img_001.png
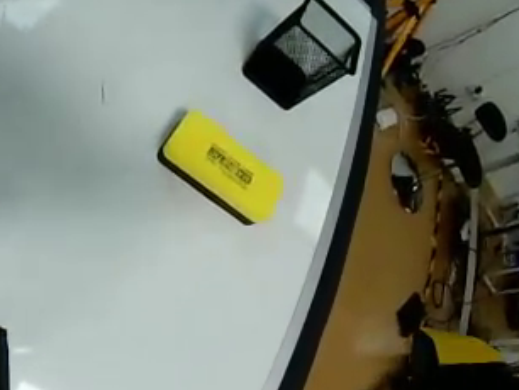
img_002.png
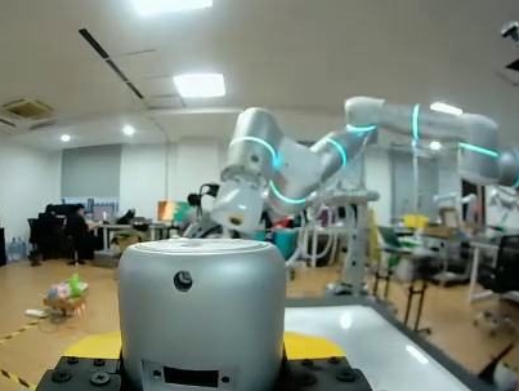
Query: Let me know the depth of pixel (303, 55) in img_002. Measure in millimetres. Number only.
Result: 2595
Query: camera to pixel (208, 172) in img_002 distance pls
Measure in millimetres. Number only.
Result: 5087
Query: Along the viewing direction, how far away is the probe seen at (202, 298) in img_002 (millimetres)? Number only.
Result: 63
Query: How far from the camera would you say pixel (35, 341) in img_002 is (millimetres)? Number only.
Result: 1336
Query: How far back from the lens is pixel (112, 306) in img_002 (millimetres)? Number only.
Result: 2393
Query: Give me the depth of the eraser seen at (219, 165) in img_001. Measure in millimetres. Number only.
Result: 293
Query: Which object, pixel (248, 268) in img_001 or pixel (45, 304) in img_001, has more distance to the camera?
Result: pixel (248, 268) in img_001
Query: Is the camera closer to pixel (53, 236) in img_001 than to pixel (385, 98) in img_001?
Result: yep
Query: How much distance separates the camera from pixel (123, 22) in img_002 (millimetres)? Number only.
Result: 1763
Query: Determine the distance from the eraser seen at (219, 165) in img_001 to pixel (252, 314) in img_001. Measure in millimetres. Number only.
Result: 135
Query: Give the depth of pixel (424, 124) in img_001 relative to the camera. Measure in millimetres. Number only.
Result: 2401
